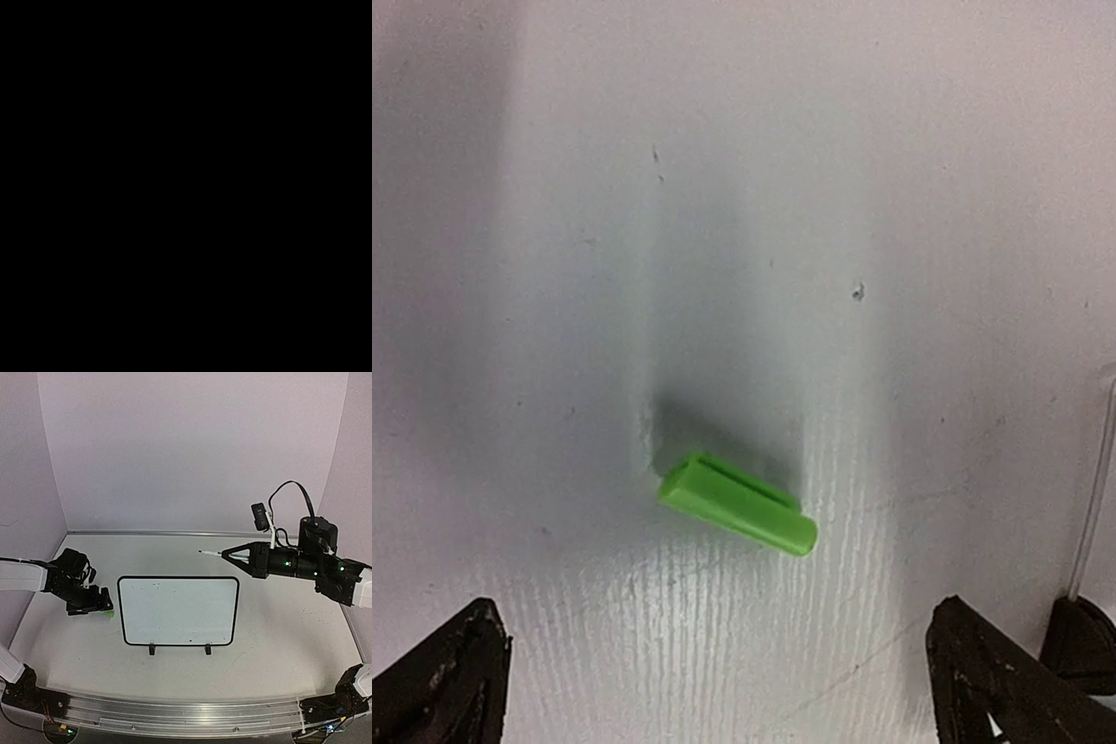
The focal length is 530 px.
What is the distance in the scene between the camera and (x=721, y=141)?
0.402ft

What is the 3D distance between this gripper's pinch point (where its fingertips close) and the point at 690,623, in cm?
4.3

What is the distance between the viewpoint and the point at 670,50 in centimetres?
11.6

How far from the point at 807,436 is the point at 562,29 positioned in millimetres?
122

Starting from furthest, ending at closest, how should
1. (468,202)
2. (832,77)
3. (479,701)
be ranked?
(832,77), (468,202), (479,701)

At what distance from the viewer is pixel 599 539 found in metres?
0.12

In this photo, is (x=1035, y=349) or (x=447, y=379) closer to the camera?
(x=447, y=379)

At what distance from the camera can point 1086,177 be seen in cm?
17.2

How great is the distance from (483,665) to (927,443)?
13.1cm

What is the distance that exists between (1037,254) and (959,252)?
1.54 inches

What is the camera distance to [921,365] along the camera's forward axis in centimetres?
14.8

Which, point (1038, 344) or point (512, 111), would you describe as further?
point (1038, 344)

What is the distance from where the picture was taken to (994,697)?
68 mm

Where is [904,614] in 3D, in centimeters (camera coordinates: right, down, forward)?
(5.4, 8.0, 15.8)

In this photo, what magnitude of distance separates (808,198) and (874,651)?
14.3 cm

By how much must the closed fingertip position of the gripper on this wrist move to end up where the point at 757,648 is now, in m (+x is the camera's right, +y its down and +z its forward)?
(0.008, 0.031, 0.045)

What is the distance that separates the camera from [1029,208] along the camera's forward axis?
160mm

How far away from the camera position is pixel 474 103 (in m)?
0.10

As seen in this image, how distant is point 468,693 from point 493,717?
0.01 m

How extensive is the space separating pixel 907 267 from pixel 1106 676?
18.7 cm

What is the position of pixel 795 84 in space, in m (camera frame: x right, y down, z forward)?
(0.015, -0.077, 0.128)

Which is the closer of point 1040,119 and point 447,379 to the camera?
point 447,379

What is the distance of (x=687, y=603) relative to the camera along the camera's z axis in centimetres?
13.1

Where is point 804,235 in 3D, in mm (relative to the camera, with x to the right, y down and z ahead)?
(16, -35, 132)

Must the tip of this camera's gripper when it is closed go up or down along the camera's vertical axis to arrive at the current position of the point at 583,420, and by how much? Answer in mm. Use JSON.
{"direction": "up", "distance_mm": 39}

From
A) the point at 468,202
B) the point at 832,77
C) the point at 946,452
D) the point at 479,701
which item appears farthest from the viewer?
the point at 946,452

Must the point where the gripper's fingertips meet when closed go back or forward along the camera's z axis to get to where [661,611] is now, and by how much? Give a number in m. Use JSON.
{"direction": "forward", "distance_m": 0.035}
